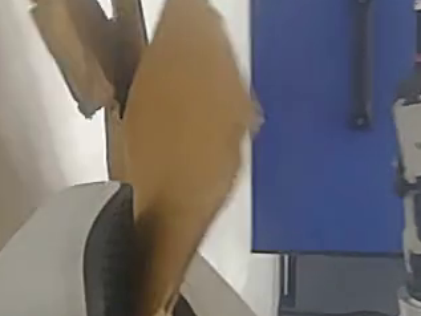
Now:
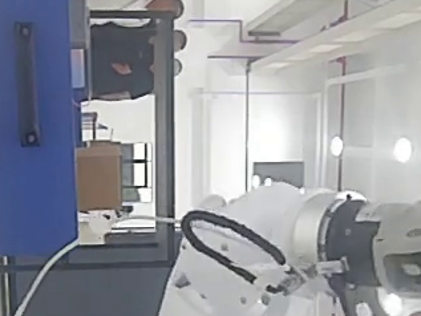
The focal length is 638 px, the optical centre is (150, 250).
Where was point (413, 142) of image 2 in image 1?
out of view
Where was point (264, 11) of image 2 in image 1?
out of view
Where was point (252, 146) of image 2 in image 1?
out of view
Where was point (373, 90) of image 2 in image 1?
out of view
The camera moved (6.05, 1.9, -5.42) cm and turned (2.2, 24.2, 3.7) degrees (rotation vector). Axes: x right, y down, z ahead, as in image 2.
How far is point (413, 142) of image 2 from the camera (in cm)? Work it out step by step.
Same point in image 1: out of view, so can't triangulate
Depth by eye ≈ 680.9 cm
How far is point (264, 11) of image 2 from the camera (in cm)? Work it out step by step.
Same point in image 1: out of view, so can't triangulate
Depth by eye ≈ 714.5 cm
